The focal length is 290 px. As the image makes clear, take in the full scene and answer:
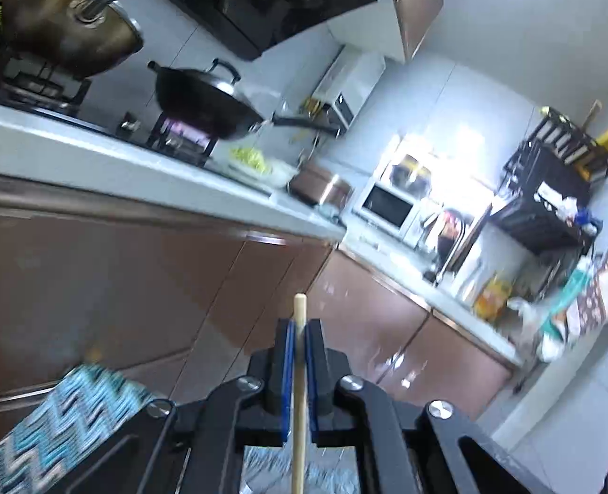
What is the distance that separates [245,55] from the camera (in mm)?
857

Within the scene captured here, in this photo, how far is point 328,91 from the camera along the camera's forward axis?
1314 mm

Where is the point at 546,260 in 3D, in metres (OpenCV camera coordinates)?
(1.178, 0.063, 1.038)

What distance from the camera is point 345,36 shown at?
1150 millimetres

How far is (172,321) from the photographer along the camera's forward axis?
510 mm

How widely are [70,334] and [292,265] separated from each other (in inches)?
25.73

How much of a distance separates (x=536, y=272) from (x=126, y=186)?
1571 millimetres

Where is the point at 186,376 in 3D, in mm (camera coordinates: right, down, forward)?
(-322, 355, 693)

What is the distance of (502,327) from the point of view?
1.142 m

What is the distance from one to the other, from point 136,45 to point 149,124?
1.708 feet

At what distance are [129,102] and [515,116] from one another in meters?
1.971

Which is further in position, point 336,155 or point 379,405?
point 336,155

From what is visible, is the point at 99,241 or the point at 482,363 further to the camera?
the point at 482,363

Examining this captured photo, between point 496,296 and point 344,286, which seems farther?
point 496,296

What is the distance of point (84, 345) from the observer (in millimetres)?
332

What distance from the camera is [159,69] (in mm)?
530

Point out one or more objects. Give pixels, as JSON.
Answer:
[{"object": "zigzag cloth", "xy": [59, 414]}, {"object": "thin wooden chopstick", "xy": [298, 428]}]

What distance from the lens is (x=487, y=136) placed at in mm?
1387
